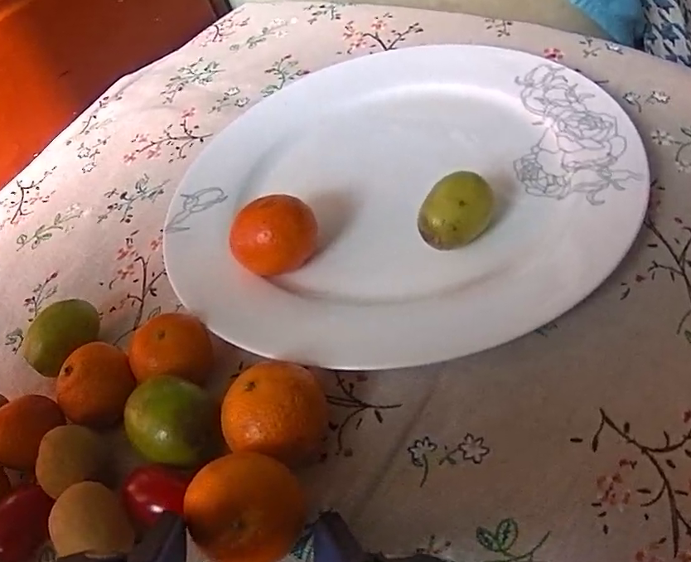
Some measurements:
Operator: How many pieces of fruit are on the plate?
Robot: two
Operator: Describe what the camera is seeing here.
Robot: A white plate with some fruit on it sits on a floral cloth, with a pile of orange, green, brown and red fruit at the lower left and dark gripper tips at the bottom edge.
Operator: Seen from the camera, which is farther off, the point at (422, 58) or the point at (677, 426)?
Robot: The point at (422, 58).
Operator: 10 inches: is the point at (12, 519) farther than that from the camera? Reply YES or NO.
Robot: NO.
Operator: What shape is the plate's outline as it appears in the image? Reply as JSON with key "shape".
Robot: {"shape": "oval"}
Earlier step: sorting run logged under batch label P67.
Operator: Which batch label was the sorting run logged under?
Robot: P67
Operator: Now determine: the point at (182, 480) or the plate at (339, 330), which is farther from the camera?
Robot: The plate at (339, 330).
